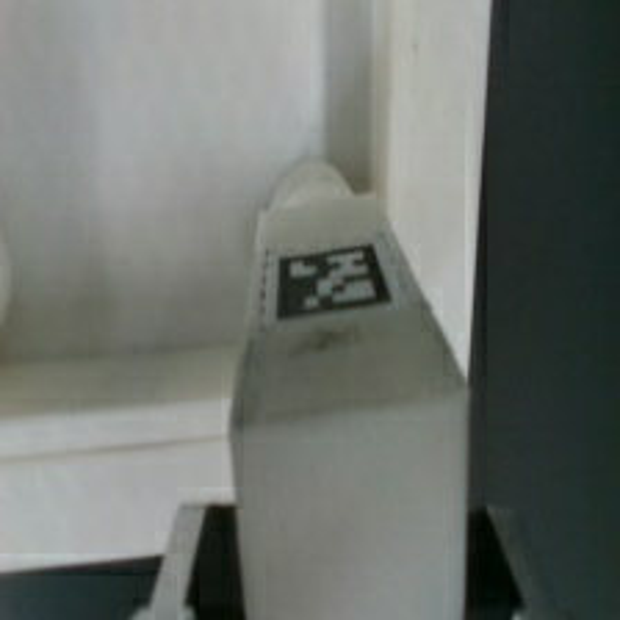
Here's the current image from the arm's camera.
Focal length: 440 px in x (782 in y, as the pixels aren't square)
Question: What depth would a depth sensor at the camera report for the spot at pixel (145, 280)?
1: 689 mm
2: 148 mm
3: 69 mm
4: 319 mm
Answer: 2

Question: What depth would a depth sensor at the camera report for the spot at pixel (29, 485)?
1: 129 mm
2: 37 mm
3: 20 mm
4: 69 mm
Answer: 1

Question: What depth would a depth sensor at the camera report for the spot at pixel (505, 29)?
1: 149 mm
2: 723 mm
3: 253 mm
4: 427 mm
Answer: 1

